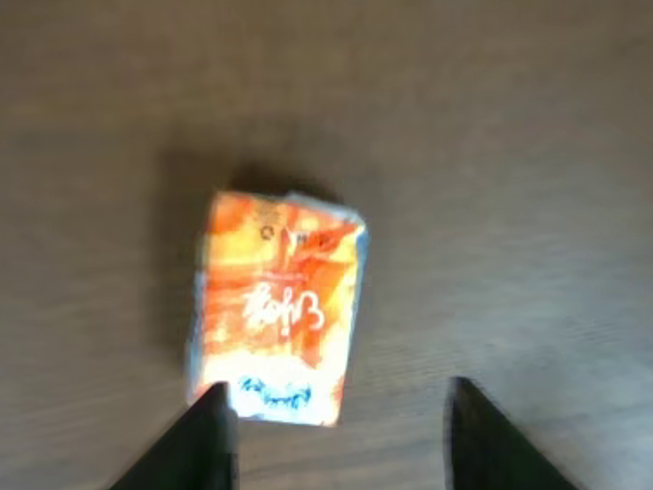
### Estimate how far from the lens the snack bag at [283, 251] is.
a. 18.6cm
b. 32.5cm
a.

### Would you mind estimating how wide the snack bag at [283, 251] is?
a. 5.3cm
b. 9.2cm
a.

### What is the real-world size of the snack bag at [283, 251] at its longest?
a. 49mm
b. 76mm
b.

